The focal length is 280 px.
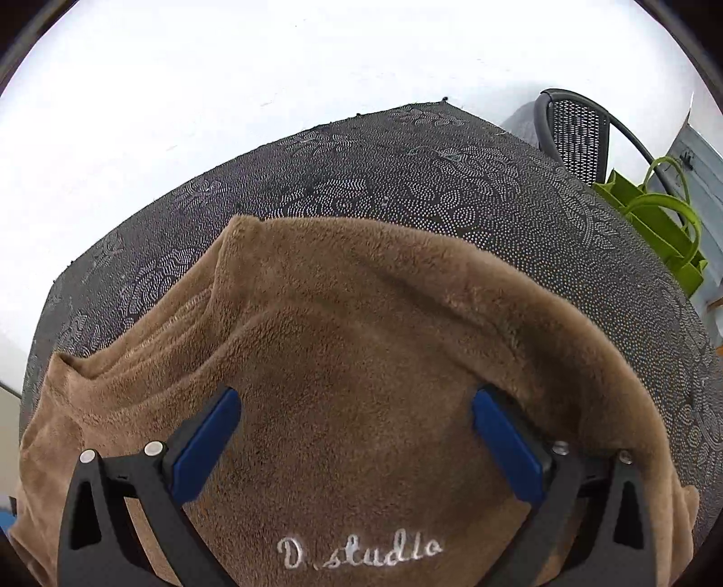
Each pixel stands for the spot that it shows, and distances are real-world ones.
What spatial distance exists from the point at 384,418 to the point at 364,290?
5.9 centimetres

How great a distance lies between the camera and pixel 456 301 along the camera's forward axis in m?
0.113

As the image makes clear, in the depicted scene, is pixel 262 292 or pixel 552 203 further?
pixel 552 203

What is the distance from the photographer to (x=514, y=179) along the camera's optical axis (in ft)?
0.699

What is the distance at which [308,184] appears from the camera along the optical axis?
0.789 feet

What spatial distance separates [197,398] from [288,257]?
87 mm

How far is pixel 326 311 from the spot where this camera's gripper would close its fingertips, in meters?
0.036

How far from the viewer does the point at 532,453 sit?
0.201 ft

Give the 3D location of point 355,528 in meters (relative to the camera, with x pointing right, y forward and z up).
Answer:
(-0.001, 0.083, -0.085)

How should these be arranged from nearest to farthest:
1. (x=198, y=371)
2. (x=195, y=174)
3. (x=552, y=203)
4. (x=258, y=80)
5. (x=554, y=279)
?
1. (x=198, y=371)
2. (x=554, y=279)
3. (x=552, y=203)
4. (x=258, y=80)
5. (x=195, y=174)

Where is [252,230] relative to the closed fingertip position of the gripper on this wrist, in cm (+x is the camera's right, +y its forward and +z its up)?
(-5.9, 1.6, 7.9)

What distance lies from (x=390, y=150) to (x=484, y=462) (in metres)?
0.286

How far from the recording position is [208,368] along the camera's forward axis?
0.402 feet

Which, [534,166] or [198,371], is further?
[534,166]

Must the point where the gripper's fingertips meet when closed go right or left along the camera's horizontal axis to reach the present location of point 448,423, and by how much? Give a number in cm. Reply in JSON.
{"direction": "right", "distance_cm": 3.8}

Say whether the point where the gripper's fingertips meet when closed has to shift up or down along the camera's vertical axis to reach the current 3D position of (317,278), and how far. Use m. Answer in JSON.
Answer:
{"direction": "up", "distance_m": 0.050}

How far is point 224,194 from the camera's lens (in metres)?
0.258

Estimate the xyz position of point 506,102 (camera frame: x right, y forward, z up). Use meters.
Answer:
(0.291, 0.375, 0.402)

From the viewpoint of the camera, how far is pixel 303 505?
0.090 m

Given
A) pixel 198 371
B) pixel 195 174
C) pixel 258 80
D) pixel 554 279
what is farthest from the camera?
pixel 195 174

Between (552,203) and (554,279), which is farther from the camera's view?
(552,203)

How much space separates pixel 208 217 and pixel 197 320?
147 mm

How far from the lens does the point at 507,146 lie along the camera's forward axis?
25.2 cm

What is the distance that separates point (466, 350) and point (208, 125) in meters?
0.371

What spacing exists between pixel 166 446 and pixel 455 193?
24.3 cm

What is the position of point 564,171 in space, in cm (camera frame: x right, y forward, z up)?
(23.1, 22.0, 15.2)

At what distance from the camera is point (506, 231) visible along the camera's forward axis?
0.581ft
